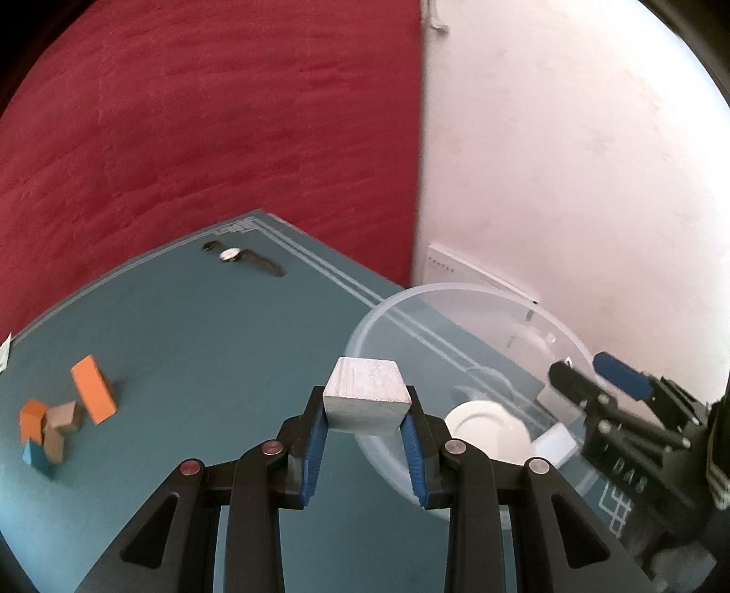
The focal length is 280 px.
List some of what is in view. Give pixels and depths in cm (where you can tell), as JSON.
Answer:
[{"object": "wristwatch", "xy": [241, 256], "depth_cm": 36.4}, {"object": "white wooden cube", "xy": [366, 393], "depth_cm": 10.3}, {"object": "red bedspread", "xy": [205, 114], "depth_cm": 34.4}, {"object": "white wall", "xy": [570, 159], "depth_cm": 44.1}, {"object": "teal table", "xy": [205, 329], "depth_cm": 25.9}, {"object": "clear plastic bowl", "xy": [365, 329]}]

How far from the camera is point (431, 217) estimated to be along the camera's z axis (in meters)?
0.855

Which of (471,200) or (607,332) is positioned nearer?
(607,332)

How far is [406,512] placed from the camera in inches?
5.63

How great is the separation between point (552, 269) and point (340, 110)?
644 millimetres

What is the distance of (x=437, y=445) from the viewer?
84 millimetres

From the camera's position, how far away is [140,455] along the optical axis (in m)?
0.148

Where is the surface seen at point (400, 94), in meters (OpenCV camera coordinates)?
(0.090, -0.598, 0.567)

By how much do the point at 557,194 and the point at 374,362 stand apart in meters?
0.671

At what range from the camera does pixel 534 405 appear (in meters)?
0.203

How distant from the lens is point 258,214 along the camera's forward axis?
1.634 feet

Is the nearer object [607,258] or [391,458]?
[391,458]

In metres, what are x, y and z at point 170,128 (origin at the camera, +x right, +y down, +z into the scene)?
(-0.342, -0.336, 0.317)

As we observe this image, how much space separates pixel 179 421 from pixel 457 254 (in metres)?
0.843

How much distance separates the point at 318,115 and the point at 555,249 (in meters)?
0.640

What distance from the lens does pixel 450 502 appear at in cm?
6.8

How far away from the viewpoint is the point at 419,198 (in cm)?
85.8

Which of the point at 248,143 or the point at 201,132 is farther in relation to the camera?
the point at 248,143
